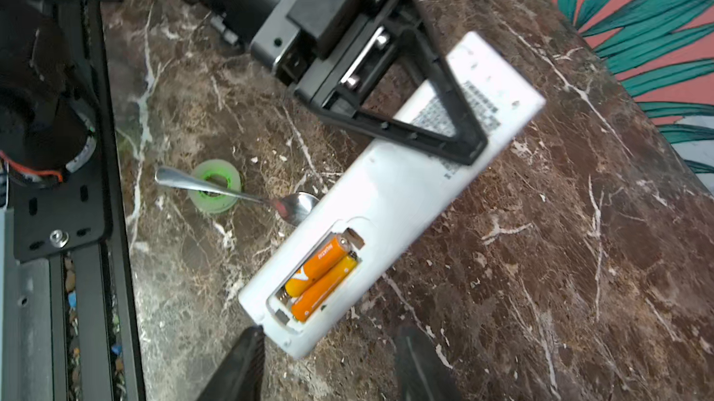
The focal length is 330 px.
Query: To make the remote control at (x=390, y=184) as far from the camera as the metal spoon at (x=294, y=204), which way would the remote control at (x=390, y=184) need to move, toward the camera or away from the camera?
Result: Away from the camera.
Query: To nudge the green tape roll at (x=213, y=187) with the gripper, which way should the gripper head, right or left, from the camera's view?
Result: Left.
